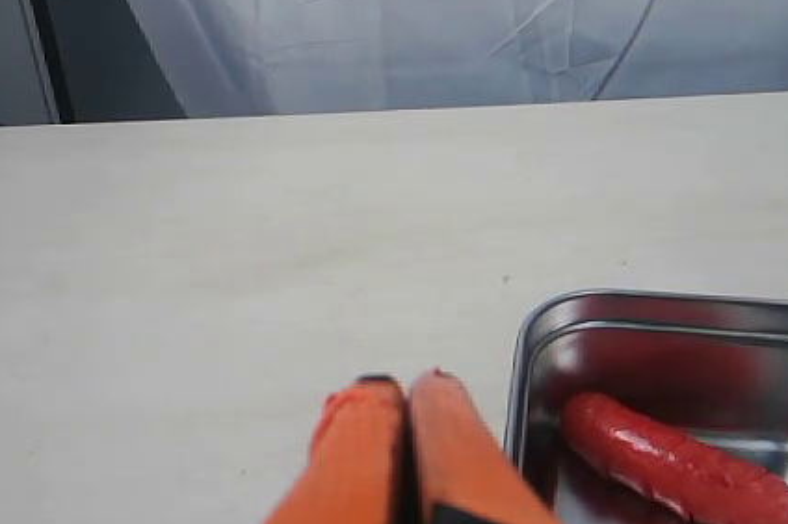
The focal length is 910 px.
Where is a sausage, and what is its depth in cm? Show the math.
Position in the image: (725, 493)
Endpoints: (668, 506), (698, 441)
Span in pixels = sqrt((698 - 668)^2 + (506 - 441)^2) = 72 px
Real span: about 2.7 cm
Distance = focal length * real span / span in pixels = 910 * 2.7 / 72 = 34.1 cm
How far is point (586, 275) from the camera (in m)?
0.498
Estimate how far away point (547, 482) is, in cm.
37.0
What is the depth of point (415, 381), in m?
0.414
